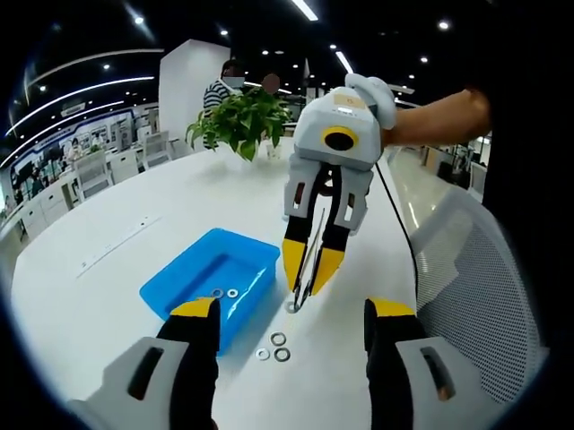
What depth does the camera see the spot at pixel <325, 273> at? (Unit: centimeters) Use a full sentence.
The z-distance from the camera to the spot at pixel <325, 273> is 15.9 centimeters.
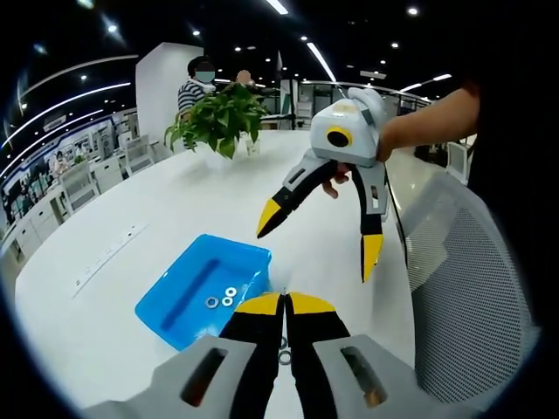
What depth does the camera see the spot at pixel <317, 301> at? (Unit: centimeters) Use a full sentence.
The z-distance from the camera to the spot at pixel <317, 301> is 9.0 centimeters.
